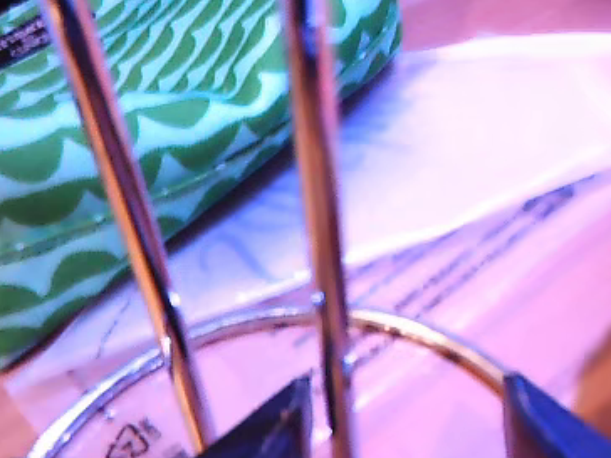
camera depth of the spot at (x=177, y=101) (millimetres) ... 214
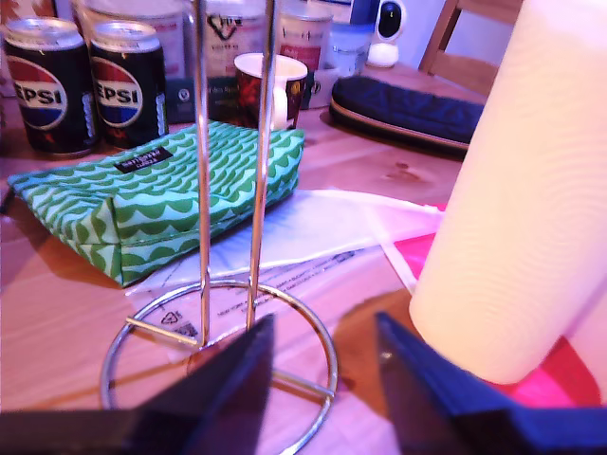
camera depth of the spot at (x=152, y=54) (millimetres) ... 395
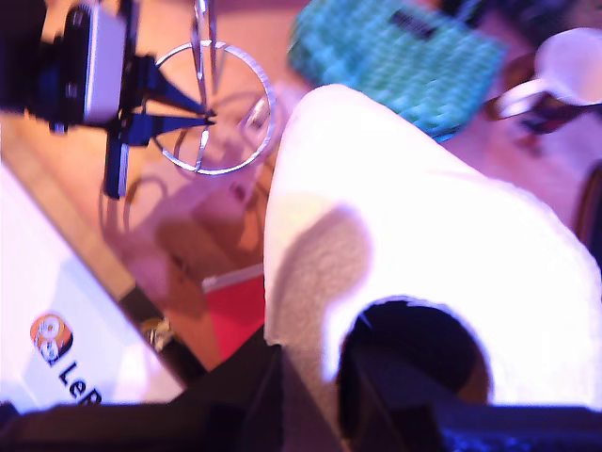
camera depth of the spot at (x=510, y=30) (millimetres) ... 516
